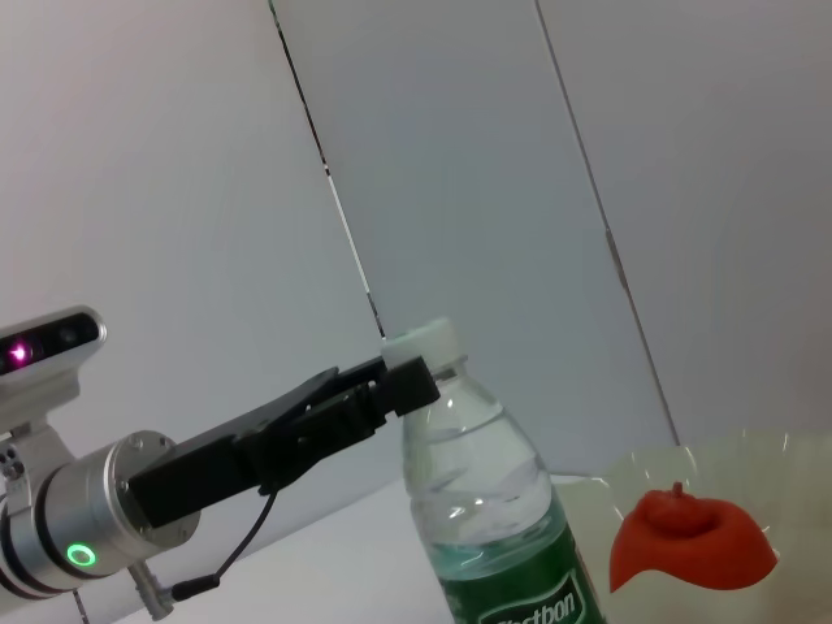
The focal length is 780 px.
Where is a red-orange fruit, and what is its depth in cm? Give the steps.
Pixel: (683, 538)
Opposite edges: (615, 537), (765, 536)
Size in pixels = sqrt((765 - 615)**2 + (537 - 536)**2) = 150 px
Actual size ~ 7.7 cm
Depth = focal length * actual size / size in pixels = 780 * 7.7 / 150 = 40.0 cm
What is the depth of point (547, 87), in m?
0.633
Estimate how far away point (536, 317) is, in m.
0.727
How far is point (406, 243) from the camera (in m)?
0.867
